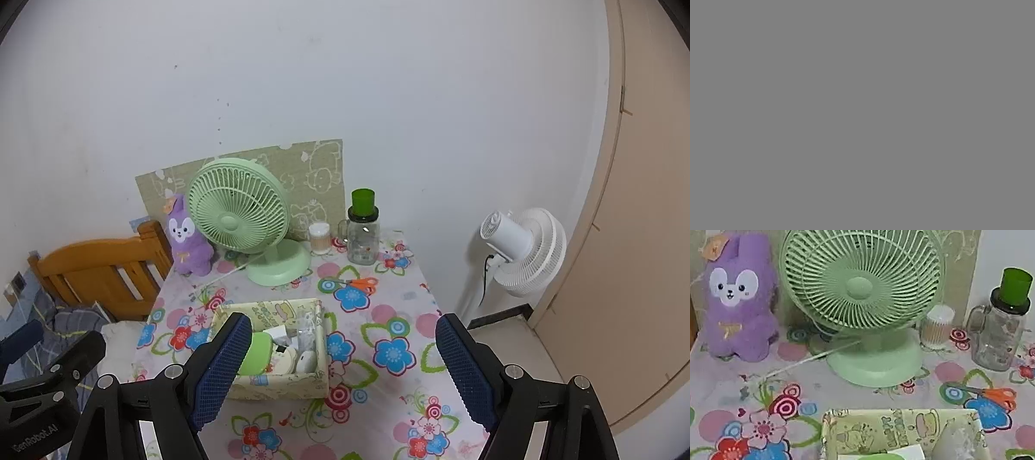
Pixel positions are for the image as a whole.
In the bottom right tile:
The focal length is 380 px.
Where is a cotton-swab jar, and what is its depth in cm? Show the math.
Pixel: (938, 325)
Edges: (929, 348), (944, 304)
Span in the image = sqrt((944 - 929)^2 + (348 - 304)^2) = 46 px
True span: about 8.9 cm
Distance from the camera = focal length * true span / span in the image = 380 * 8.9 / 46 = 73.5 cm
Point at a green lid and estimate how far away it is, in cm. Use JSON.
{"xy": [1016, 285], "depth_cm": 57.1}
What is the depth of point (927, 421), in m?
0.470
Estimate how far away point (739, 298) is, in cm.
62.7
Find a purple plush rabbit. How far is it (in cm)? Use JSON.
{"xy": [739, 296], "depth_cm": 62.7}
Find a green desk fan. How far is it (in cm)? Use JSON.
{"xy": [865, 284], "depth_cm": 46.8}
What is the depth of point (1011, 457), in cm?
51.6
